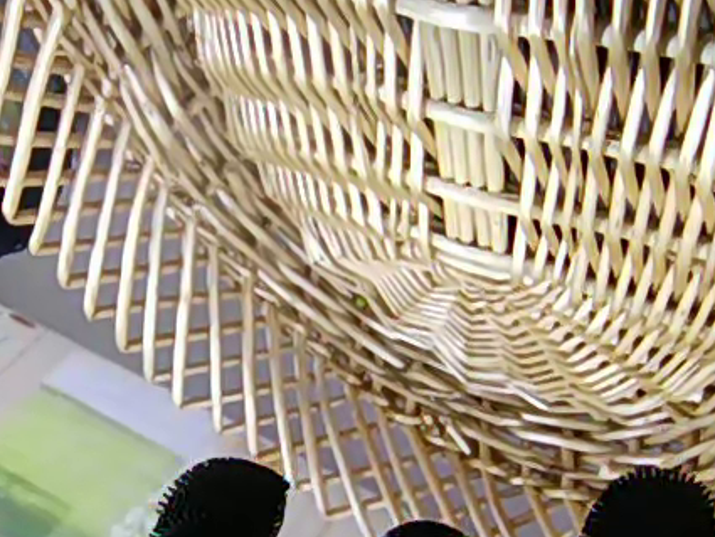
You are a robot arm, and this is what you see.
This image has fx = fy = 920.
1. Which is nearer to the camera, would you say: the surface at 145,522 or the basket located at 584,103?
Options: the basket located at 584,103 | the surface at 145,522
the basket located at 584,103
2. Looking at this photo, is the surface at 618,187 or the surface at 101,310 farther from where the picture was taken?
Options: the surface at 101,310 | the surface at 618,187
the surface at 101,310
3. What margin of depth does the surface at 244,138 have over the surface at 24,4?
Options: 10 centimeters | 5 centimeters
5 centimeters
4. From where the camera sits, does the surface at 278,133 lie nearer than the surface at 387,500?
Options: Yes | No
Yes
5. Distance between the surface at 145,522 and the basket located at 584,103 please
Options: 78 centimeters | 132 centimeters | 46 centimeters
46 centimeters
